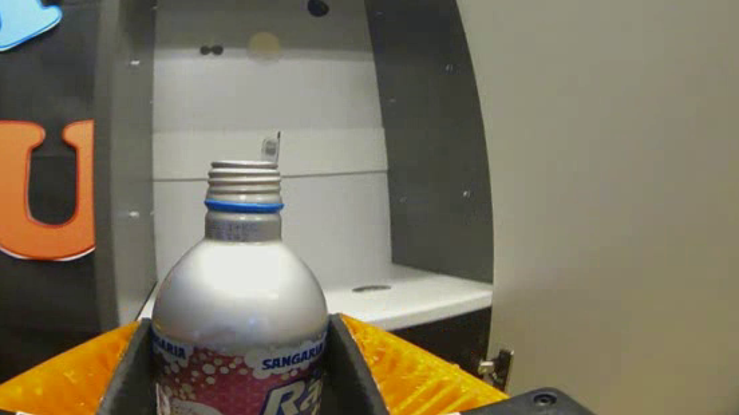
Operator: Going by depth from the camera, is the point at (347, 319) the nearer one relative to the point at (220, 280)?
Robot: nope
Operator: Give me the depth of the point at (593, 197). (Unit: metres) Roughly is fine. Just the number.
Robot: 0.29
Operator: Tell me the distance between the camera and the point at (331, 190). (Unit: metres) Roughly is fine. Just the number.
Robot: 0.58
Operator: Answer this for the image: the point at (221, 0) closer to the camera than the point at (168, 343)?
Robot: nope
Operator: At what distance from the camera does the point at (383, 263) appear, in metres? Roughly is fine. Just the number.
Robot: 0.62
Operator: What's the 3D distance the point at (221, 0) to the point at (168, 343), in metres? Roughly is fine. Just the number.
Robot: 0.59
